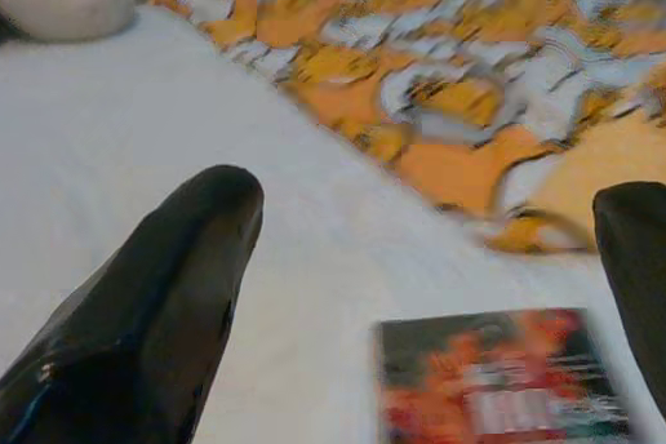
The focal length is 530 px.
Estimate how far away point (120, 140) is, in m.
0.56
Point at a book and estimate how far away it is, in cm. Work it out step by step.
Location: (504, 391)
Opposite edges: (378, 380), (609, 380)
Size in the image = 609 − 378 = 231 px
Real size ≈ 13.6 cm
Distance from the camera = focal length × real size / size in the image = 530 × 13.6 / 231 = 31.2 cm
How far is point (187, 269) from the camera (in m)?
0.07
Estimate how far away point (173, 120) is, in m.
0.60
